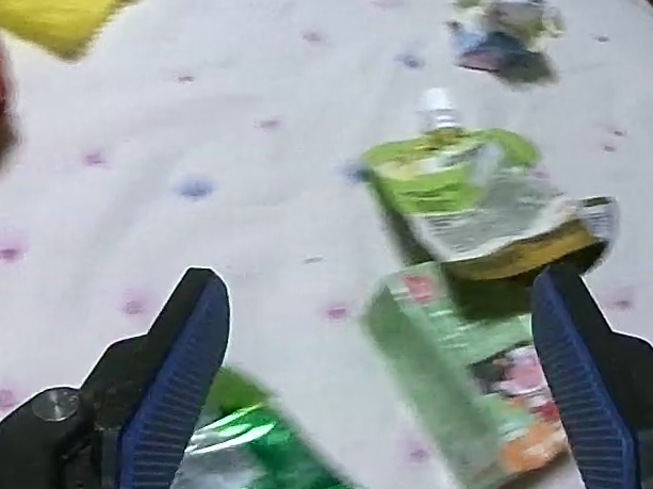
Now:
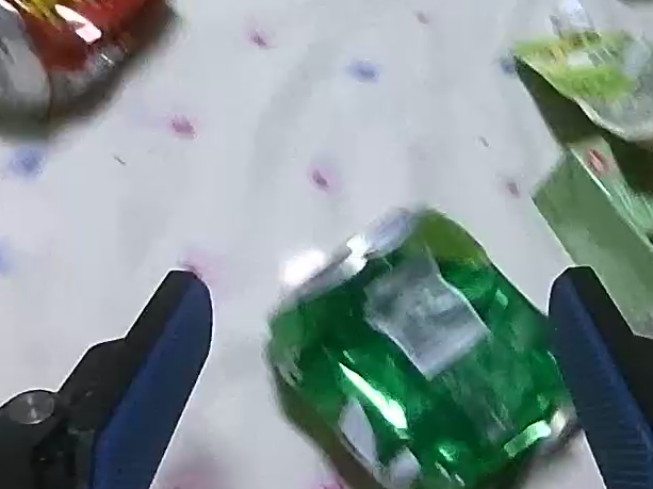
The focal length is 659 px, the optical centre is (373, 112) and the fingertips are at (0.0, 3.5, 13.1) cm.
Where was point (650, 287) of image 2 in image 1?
[470, 423]
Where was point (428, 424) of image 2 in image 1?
out of view
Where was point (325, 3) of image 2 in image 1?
[168, 114]
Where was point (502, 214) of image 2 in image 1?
[317, 342]
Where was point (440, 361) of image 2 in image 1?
out of view
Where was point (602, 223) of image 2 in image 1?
[423, 352]
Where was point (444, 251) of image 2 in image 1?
[223, 397]
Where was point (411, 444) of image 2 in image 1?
out of view
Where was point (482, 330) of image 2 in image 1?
[252, 474]
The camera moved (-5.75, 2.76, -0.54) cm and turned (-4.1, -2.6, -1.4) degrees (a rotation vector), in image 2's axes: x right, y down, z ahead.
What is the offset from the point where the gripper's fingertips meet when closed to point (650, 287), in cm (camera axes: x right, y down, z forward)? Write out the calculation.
In image 1: (470, 423)
Lens distortion: too large to triangulate
Depth: about 20.9 cm
Right of the camera: about 9.6 cm
Down from the camera: about 6.1 cm
From the fingertips = (right, down, depth) - fingertips = (9.6, 6.1, 20.9) - (0.0, 3.5, 13.1) = (9.6, 2.6, 7.8) cm
Is that point where the fingertips would close? no
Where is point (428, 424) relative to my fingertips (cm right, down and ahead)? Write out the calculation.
In image 1: out of view, so can't triangulate
Depth: about 14.5 cm
Right of the camera: about 1.3 cm
Down from the camera: about 7.5 cm
From the fingertips = (right, down, depth) - fingertips = (1.3, 7.5, 14.5) - (0.0, 3.5, 13.1) = (1.3, 4.0, 1.4) cm
Is that point where the fingertips would close? no
